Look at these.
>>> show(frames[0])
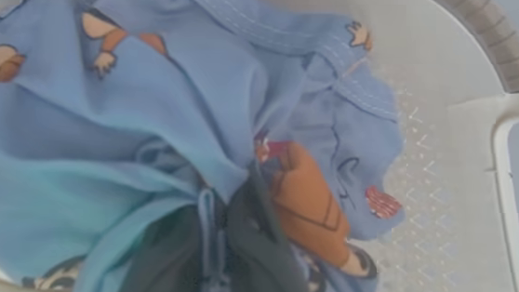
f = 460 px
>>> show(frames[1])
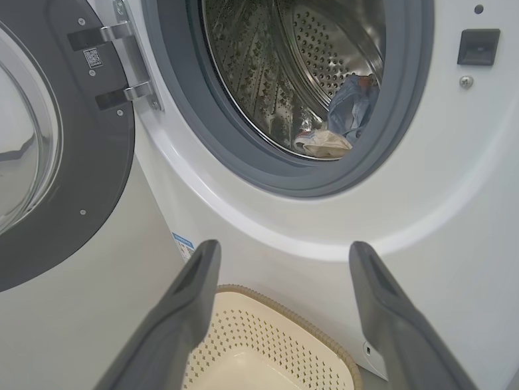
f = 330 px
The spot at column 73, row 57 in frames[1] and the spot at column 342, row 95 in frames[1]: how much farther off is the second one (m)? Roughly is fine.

0.06 metres

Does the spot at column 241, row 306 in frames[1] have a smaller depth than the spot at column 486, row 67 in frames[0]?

no

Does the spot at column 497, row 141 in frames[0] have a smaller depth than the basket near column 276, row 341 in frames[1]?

yes

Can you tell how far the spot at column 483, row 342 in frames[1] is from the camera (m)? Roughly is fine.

0.29 metres

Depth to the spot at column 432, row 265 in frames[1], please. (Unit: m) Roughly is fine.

0.29 metres

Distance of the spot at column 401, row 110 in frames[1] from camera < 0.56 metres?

yes

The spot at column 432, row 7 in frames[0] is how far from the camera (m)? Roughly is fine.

0.17 metres

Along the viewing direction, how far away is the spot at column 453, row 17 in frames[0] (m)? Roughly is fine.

0.17 metres

